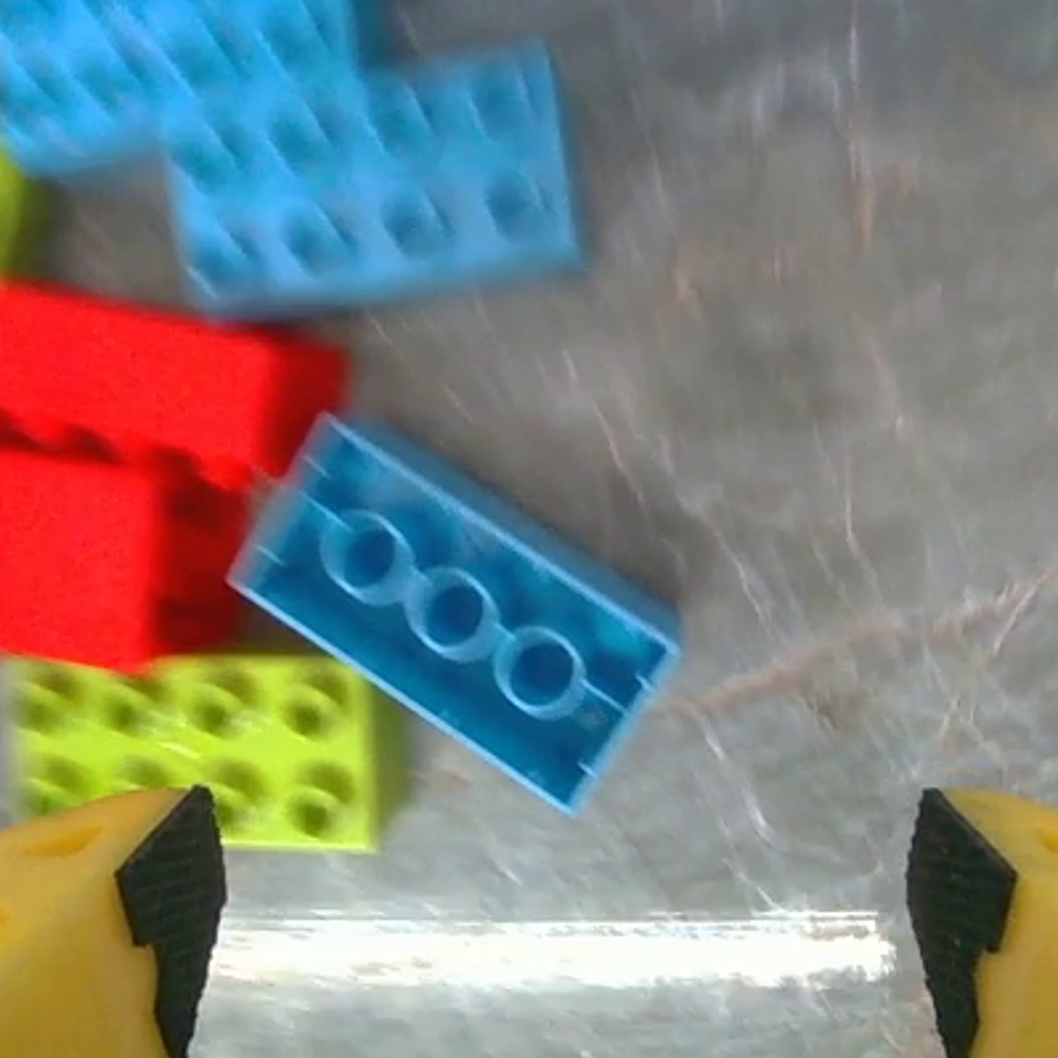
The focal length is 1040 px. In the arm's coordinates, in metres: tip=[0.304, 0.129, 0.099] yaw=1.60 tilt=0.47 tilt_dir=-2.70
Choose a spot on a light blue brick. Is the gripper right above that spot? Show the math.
Light blue brick: at (510, 640)
Where the gripper would land: (648, 671)
Offset right in the picture ≈ -0.021 m
Offset up in the picture ≈ 0.005 m
Picture right, in the arm's axes = (cos(yaw), sin(yaw)) = (cos(1.60), sin(1.60)) = (-0.029, 1.000)
Picture up, in the arm's axes = (-sin(yaw), cos(yaw)) = (-1.000, -0.029)
Move = offset right × picture right + offset up × picture up = -0.021 × (-0.029, 1.000) + 0.005 × (-1.000, -0.029) = (-0.004, -0.021) m
New position = tip + move = (0.304, 0.129) + (-0.004, -0.021) = (0.300, 0.108) m
Length of the move = √((-0.004)² + (-0.021)²) = 0.021 m
Lined up (within 0.02 m)? 0.021 ≥ 0.02, so no
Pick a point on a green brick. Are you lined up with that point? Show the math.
Green brick: at (293, 741)
Where the gripper would land: (648, 671)
Offset right in the picture ≈ -0.057 m
Offset up in the picture ≈ -0.013 m
Picture right, in the arm's axes = (cos(yaw), sin(yaw)) = (cos(1.60), sin(1.60)) = (-0.029, 1.000)
Picture up, in the arm's axes = (-sin(yaw), cos(yaw)) = (-1.000, -0.029)
Move = offset right × picture right + offset up × picture up = -0.057 × (-0.029, 1.000) + (-0.013) × (-1.000, -0.029) = (0.015, -0.057) m
New position = tip + move = (0.304, 0.129) + (0.015, -0.057) = (0.319, 0.072) m
Length of the move = √(0.015² + (-0.057)²) = 0.059 m
Lined up (within 0.02 m)? 0.059 ≥ 0.02, so no
